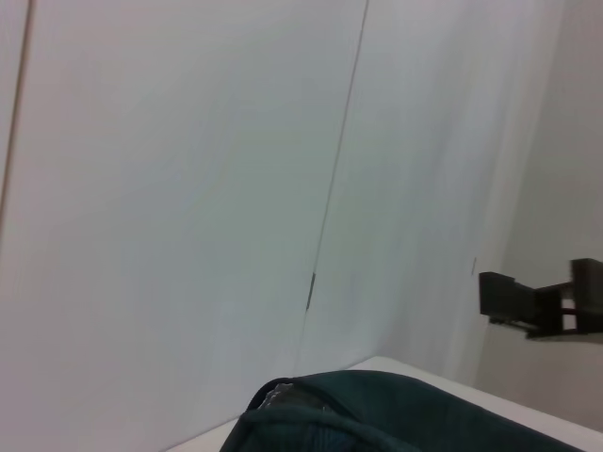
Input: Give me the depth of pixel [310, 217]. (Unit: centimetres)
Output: Maybe 59 cm.
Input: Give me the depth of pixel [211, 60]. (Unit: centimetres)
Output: Maybe 42 cm.
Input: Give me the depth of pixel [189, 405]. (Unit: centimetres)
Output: Maybe 48 cm.
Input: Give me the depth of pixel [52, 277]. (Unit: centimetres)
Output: Maybe 34 cm.
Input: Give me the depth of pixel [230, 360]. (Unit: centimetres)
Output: Maybe 52 cm.
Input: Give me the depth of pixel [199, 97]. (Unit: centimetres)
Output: Maybe 41 cm.
